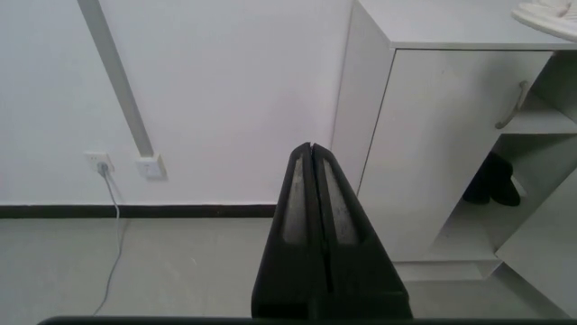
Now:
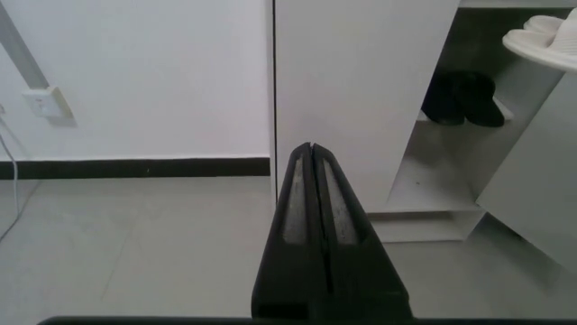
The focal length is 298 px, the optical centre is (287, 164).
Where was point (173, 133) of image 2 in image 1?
[246, 186]
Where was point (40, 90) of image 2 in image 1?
[148, 158]
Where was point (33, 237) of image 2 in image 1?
[136, 271]
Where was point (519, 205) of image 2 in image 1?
[530, 263]
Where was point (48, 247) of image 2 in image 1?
[150, 280]
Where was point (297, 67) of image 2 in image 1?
[380, 182]
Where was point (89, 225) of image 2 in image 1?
[179, 261]
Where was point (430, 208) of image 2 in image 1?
[458, 258]
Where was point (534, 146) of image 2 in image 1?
[543, 224]
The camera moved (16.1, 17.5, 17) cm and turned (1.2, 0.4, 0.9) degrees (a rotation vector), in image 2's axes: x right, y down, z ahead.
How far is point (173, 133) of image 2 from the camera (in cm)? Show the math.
Same point in image 1: (246, 186)
Lens distortion: small
With the camera's turn undone = (246, 186) rotated by (-1.2, -0.4, -0.9) degrees = (244, 193)
Disparity in x = 244 - 173 = 71 px
Pixels from centre = 244 - 287 = -43 px
Depth = (focal length × move right - pixels from centre × move ahead) / disparity = (298 × 16.1 - (-43) × 17) / 71 = (4797.8 - (-731)) / 71 = 5528.8 / 71 = 77.9 cm
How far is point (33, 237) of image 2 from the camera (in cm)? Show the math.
Same point in image 1: (136, 271)
Lens distortion: small
With the camera's turn undone = (136, 271) rotated by (-1.2, -0.4, -0.9) degrees = (134, 281)
Disparity in x = 134 - 33 = 101 px
Pixels from centre = 134 - 287 = -153 px
Depth = (focal length × move right - pixels from centre × move ahead) / disparity = (298 × 16.1 - (-153) × 17) / 101 = (4797.8 - (-2601)) / 101 = 7398.8 / 101 = 73.3 cm
